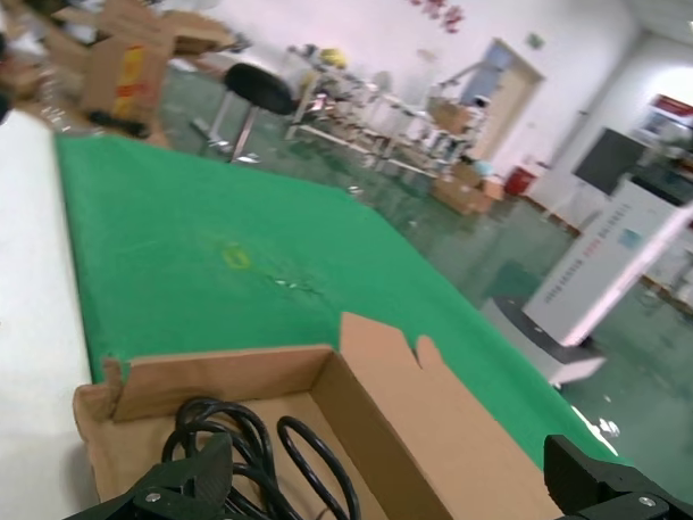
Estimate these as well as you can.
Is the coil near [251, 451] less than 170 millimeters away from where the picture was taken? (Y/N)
N

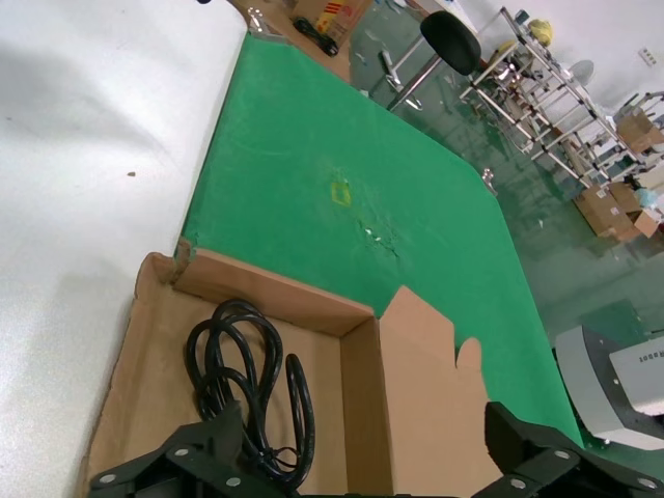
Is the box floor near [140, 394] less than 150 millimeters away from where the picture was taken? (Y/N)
N

